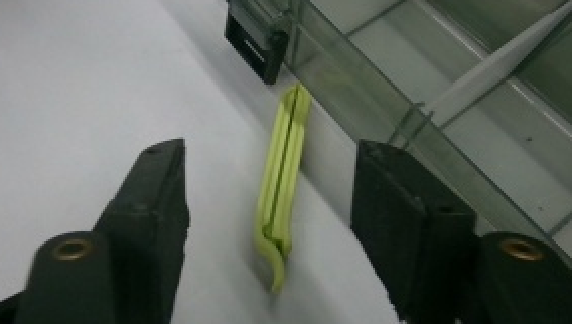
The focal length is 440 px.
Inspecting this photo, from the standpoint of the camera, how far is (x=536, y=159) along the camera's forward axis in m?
0.154

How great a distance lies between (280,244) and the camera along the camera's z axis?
13.0cm

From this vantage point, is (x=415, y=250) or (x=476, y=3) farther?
(x=476, y=3)

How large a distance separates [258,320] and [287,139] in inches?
2.17

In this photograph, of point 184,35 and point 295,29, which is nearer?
point 295,29

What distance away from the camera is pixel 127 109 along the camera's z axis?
0.151 meters

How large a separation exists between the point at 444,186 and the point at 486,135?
8.7 centimetres

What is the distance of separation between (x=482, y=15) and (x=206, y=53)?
0.324 feet

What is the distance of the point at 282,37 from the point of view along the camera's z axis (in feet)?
0.437

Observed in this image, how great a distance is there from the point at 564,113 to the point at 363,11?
0.076 m

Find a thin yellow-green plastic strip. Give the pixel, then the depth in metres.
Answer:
(278, 188), 0.133 metres

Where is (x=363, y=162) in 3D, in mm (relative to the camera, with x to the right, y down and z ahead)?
(15, 0, 92)

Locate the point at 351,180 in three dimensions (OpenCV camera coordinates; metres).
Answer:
(0.021, 0.006, 0.147)

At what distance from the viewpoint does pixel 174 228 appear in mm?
81

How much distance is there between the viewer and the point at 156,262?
6.9 centimetres

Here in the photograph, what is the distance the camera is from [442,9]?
0.172 meters

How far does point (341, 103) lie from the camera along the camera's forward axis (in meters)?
0.141

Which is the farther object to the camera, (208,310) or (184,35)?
(184,35)
